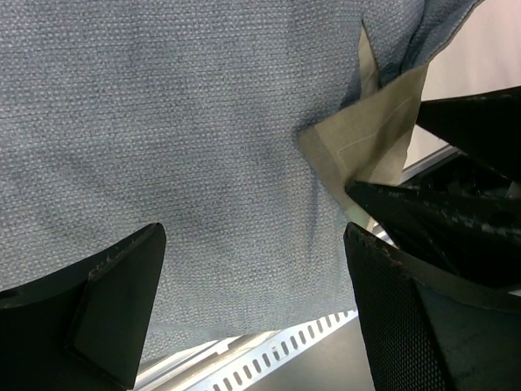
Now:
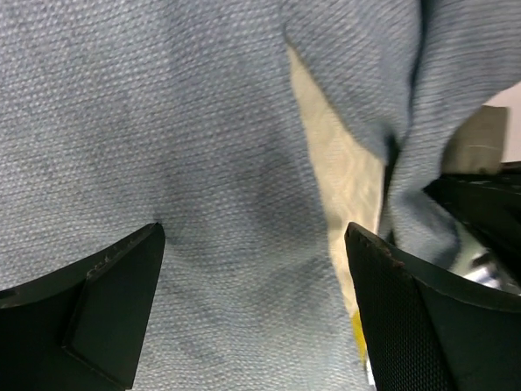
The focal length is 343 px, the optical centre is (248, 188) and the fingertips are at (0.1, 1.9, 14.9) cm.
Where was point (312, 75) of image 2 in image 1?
[371, 48]
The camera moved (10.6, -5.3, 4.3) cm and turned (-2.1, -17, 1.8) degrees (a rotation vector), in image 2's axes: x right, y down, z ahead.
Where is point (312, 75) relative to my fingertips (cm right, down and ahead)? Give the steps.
Match in image 1: (371, 48)
Lens distortion: small
Without the rotation = (371, 48) rotated by (2.1, 17, -1.8) degrees = (502, 1)
Parallax in x = 502 - 312 = 190 px
Pixels from centre = 502 - 248 = 254 px
Depth = (focal length · move right - pixels from centre · move ahead) / parallax = (343 · 10.6 - 254 · 4.3) / 190 = (3635.8 - 1092.2) / 190 = 2543.6 / 190 = 13.4 cm
Right of the camera = (x - centre x) · depth / focal length = (312 - 248) · 13.4 / 343 = 2.5 cm
Down from the camera = (y - centre y) · depth / focal length = (75 - 188) · 13.4 / 343 = -4.4 cm
From the fingertips = (right, down, depth) - fingertips = (2.5, -4.4, 13.4) - (0.1, 1.9, 14.9) = (2.4, -6.3, -1.5) cm
Between the fingers? no
